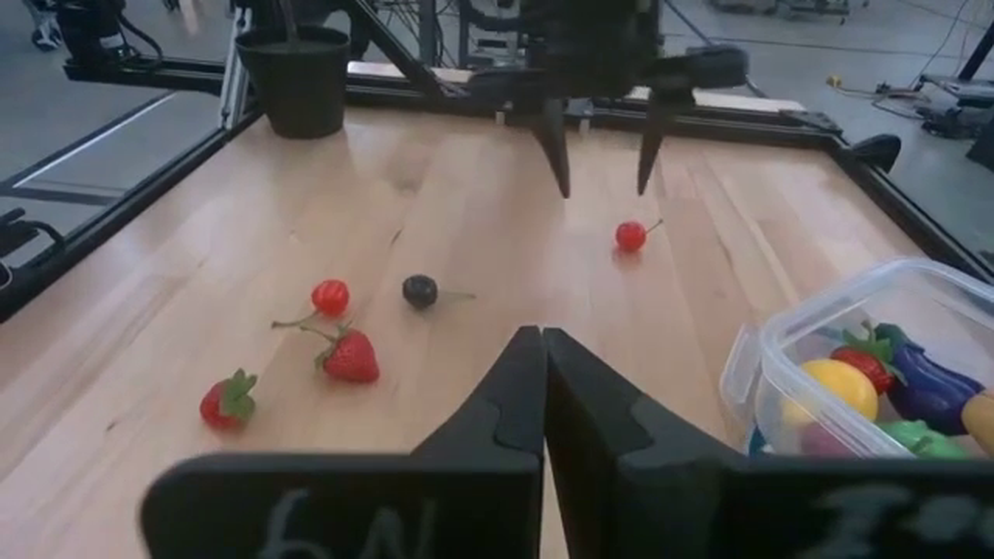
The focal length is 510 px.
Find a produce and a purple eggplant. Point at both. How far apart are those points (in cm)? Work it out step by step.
Produce: at (225, 404), depth ≈ 27.5 cm
Purple eggplant: at (929, 398), depth ≈ 28.0 cm
Offset across the image ≈ 39.1 cm
Depth offset = 28.0 - 27.5 = 0.5 cm
Distance = √(offset across the image² + depth offset²) = √(39.1² + 0.5²) = 39.1 cm
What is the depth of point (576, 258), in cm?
43.2
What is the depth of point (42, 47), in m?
3.478
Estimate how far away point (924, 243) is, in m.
0.473
